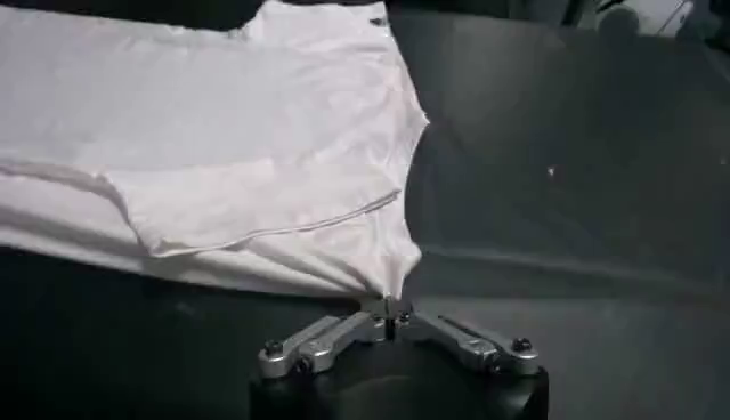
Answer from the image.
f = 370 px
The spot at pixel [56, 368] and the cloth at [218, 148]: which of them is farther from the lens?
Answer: cloth at [218, 148]
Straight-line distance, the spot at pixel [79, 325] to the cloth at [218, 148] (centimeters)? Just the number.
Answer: 16.2
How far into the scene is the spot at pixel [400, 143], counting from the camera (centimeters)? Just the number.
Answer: 33.2
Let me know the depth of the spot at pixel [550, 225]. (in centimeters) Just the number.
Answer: 28.6
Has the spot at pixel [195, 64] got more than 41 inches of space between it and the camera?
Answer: no
